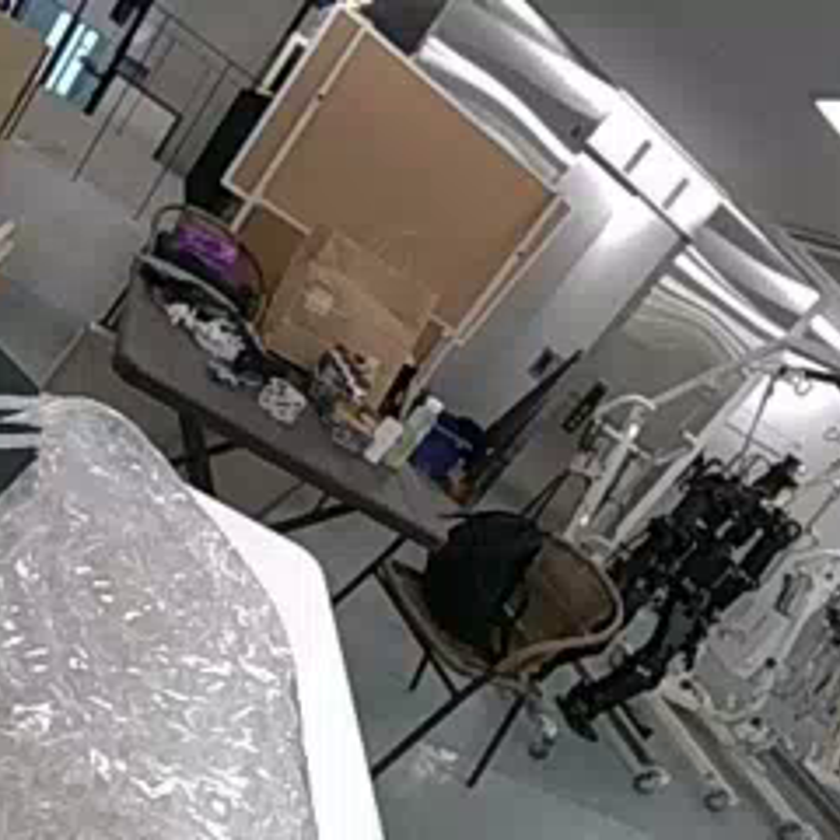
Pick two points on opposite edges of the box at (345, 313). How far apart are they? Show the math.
True size ≈ 36.7 cm
Edge pixels: (285, 280), (410, 349)
Size in pixels = √((410 - 285)² + (349 - 280)²) = 143 px
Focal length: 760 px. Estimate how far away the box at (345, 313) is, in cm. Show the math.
Depth = focal length × true size / size in pixels = 760 × 36.7 / 143 = 195.0 cm
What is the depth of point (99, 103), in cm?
625.1
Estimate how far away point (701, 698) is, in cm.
413.6
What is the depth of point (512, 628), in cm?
209.6
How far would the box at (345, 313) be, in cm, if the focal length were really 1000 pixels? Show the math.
Depth = focal length × true size / size in pixels = 1000 × 36.7 / 143 = 256.6 cm
